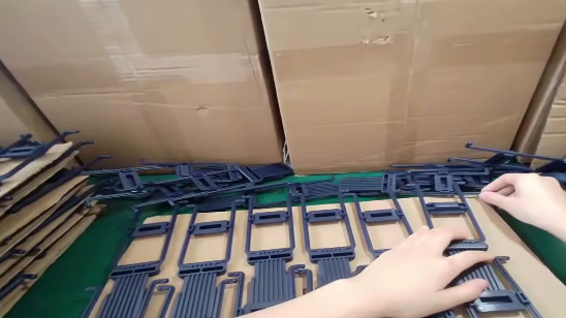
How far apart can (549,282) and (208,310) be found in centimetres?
32.4

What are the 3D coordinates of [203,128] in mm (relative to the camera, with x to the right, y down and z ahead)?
(-123, -61, 551)

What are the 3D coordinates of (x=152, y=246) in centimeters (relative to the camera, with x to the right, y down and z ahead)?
(-15.4, 14.0, 39.6)

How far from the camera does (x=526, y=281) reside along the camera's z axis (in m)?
0.266

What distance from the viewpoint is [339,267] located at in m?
0.318

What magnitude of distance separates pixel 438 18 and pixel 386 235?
1.120 ft

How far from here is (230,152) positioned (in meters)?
0.578

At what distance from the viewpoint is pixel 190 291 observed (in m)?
0.318

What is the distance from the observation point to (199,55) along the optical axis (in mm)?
473

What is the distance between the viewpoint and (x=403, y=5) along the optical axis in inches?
15.19

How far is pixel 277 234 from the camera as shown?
0.382 meters

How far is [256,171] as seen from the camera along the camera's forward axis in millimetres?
545

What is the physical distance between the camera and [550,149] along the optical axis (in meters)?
0.446

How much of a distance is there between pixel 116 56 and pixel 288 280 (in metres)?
0.435

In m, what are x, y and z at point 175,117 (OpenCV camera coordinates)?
(-0.162, -0.080, 0.540)
